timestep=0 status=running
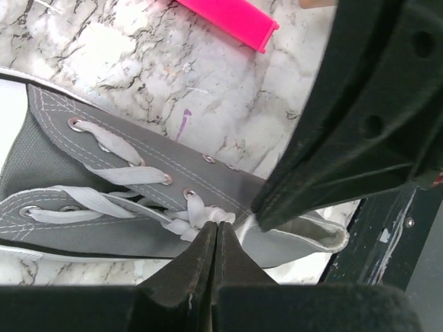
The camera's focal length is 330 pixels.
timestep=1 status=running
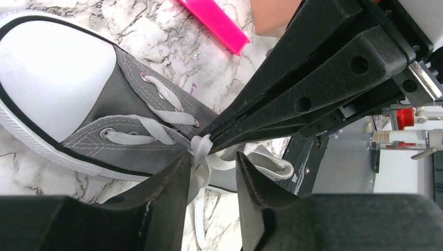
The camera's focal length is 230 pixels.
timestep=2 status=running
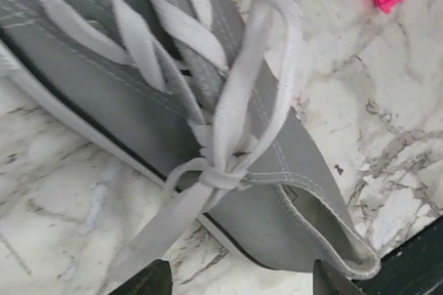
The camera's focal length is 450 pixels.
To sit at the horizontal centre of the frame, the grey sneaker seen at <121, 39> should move right.
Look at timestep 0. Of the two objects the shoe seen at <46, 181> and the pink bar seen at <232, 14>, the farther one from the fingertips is the pink bar.
